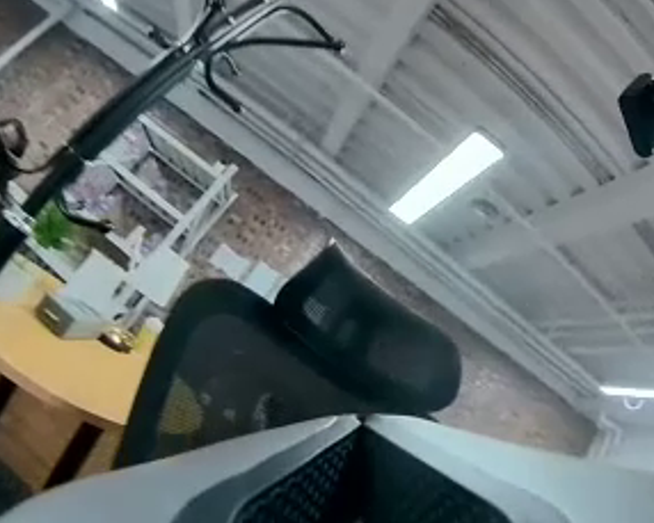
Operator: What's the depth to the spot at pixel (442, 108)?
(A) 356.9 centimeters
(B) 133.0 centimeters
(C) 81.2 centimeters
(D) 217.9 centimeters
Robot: (D)
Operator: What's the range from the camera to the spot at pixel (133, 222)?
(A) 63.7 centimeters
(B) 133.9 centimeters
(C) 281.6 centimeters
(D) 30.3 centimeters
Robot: (C)
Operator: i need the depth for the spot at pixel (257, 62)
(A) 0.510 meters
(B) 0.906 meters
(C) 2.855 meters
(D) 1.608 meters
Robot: (C)
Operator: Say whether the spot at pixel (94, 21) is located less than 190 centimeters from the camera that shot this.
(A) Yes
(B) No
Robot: (B)
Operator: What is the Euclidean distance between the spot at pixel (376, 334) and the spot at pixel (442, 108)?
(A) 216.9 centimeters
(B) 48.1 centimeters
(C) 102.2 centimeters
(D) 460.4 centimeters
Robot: (A)
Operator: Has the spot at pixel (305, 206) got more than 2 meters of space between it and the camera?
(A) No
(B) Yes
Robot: (B)
